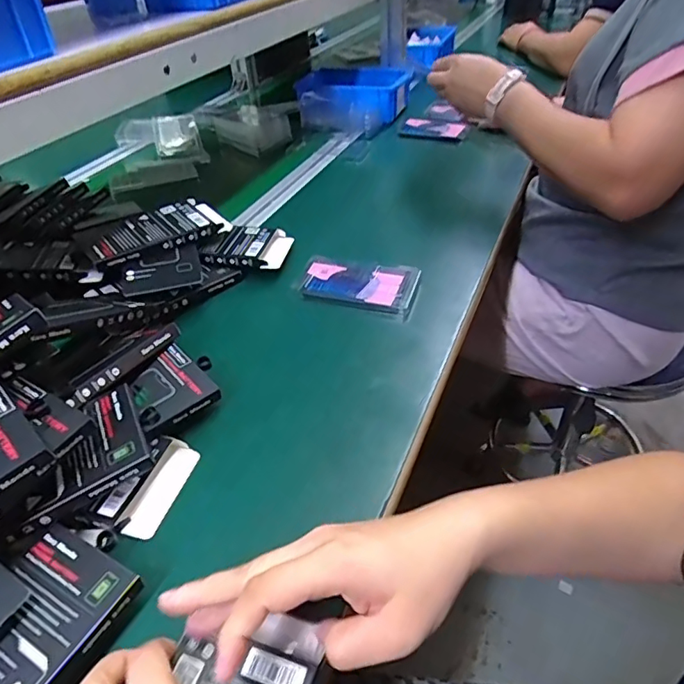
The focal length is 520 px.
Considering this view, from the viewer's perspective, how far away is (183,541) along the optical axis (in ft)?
1.180

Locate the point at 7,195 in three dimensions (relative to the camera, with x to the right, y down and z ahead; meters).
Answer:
(-0.425, -0.186, 0.660)

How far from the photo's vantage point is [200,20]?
1.829 ft

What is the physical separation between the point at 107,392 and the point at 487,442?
36.98 inches

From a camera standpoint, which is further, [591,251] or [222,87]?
[222,87]

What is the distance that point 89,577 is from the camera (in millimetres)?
307

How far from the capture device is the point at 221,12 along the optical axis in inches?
22.95

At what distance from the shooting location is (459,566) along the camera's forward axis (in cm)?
26.8

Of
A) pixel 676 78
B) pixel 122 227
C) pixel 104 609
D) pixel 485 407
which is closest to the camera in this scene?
pixel 104 609

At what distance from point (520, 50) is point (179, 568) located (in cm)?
141.6

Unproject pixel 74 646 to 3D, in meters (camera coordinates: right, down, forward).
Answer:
(-0.145, 0.165, 0.281)

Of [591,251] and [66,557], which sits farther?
[591,251]

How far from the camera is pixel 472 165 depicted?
2.879 ft

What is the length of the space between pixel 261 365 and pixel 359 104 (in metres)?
0.629

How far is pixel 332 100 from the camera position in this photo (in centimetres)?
88.3

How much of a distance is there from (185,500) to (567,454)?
3.071ft

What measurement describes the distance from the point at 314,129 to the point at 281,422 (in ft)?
2.183

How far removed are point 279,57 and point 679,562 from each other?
1427mm

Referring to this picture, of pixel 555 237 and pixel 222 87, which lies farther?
pixel 222 87

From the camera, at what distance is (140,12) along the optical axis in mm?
543

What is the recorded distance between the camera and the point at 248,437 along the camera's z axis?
1.413 feet

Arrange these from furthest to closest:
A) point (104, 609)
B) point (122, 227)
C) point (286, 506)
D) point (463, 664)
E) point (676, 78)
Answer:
1. point (463, 664)
2. point (122, 227)
3. point (676, 78)
4. point (286, 506)
5. point (104, 609)

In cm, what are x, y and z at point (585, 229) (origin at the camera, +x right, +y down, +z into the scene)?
(31.0, -14.4, 66.1)
